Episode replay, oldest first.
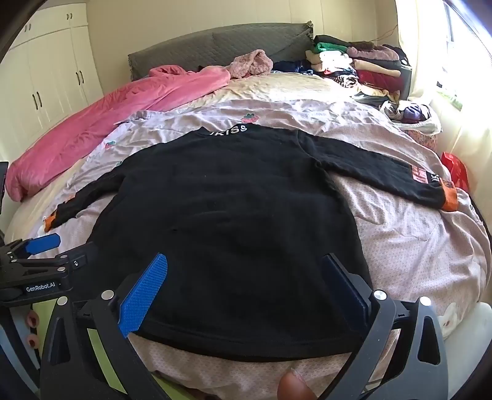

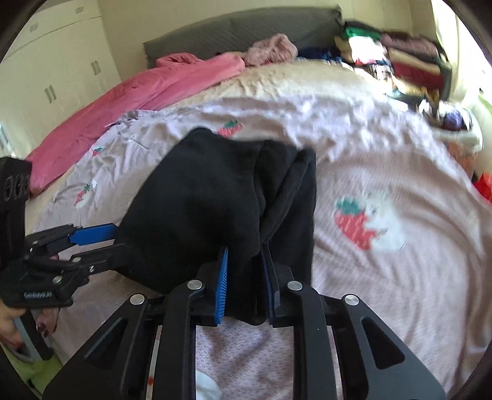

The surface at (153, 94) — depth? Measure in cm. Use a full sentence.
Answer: The distance between the lens and the surface at (153, 94) is 71.8 cm.
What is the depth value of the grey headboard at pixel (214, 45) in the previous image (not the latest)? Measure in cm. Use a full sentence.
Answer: The grey headboard at pixel (214, 45) in the previous image (not the latest) sits 149.7 cm from the camera.
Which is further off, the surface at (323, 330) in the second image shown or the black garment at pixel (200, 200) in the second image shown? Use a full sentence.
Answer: Looking at the surface at (323, 330) in the second image shown and the black garment at pixel (200, 200) in the second image shown, the one further back is the black garment at pixel (200, 200) in the second image shown.
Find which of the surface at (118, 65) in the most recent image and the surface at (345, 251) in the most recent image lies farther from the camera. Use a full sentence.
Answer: Of the surface at (118, 65) in the most recent image and the surface at (345, 251) in the most recent image, the more remote from the camera is the surface at (118, 65) in the most recent image.
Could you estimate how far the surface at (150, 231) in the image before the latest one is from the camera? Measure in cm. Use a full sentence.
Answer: The camera depth at the surface at (150, 231) in the image before the latest one is 24.3 cm.
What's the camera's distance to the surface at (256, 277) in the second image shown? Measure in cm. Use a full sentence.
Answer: Along the camera's viewing axis, the surface at (256, 277) in the second image shown is 11.9 cm out.
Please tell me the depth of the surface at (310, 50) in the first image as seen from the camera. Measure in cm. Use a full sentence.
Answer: The surface at (310, 50) in the first image sits 140.8 cm from the camera.
